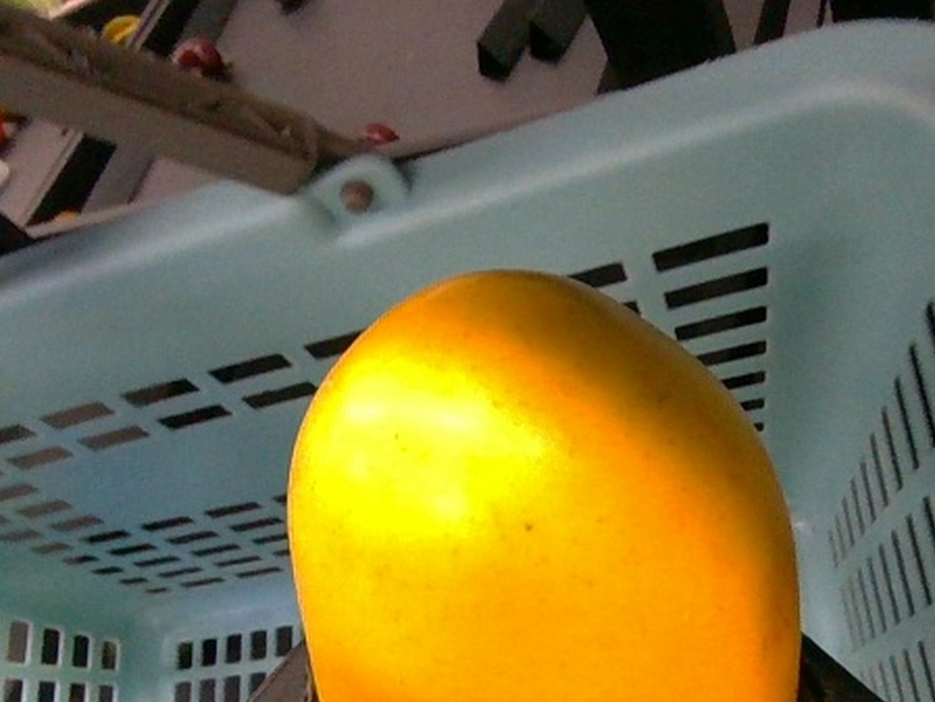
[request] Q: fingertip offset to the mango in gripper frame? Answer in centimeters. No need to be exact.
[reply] About 0 centimetres to the left, 2 centimetres up and 2 centimetres back.
